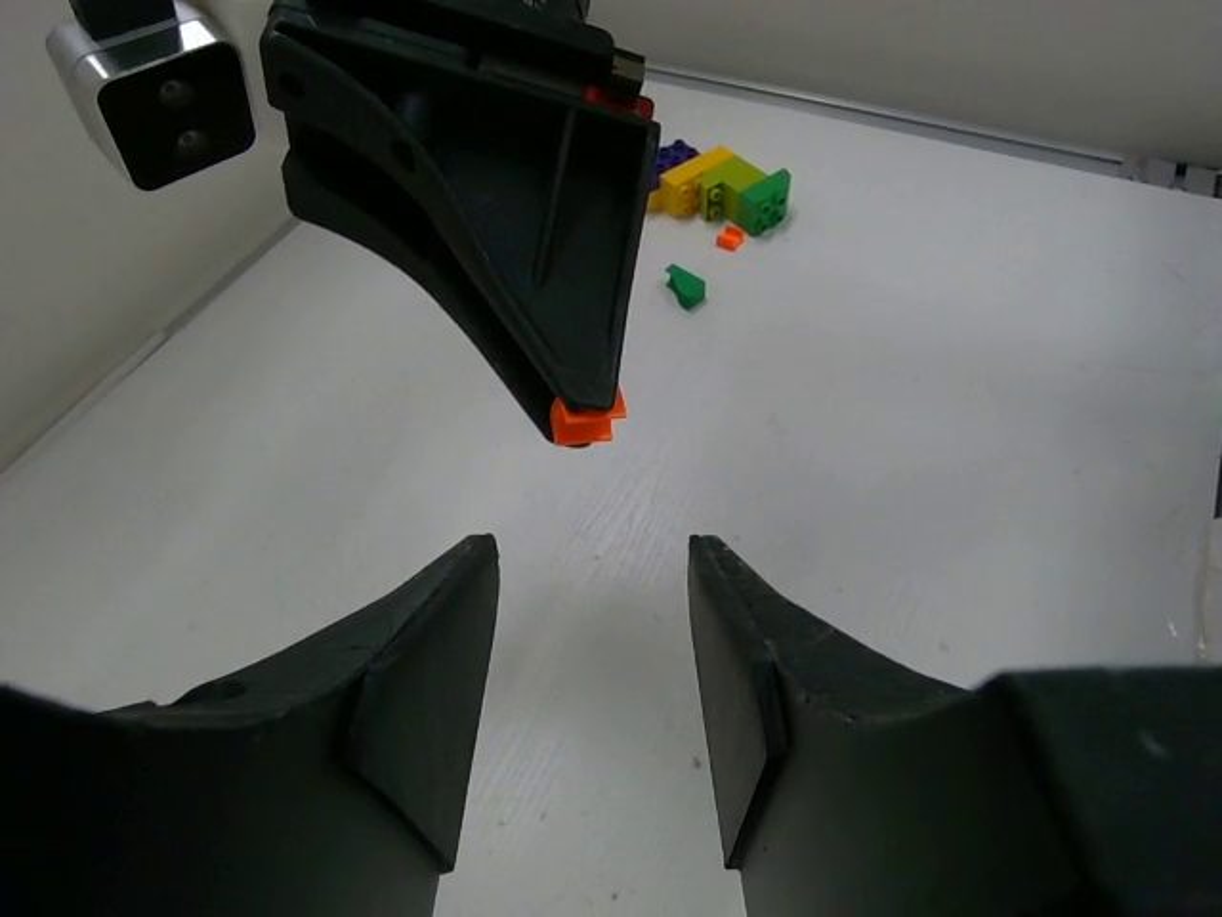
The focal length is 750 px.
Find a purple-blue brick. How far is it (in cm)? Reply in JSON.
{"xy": [676, 153], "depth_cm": 62.0}
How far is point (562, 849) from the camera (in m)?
0.35
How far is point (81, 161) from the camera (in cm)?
49.3
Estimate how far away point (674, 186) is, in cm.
58.7
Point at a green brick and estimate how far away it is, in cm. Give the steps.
Location: (728, 180)
Opposite edges: (705, 218), (744, 162)
Size in pixels = √((744 - 705)² + (218 - 162)²) = 68 px
True size ≈ 5.2 cm
Depth = focal length × true size / size in pixels = 750 × 5.2 / 68 = 57.4 cm
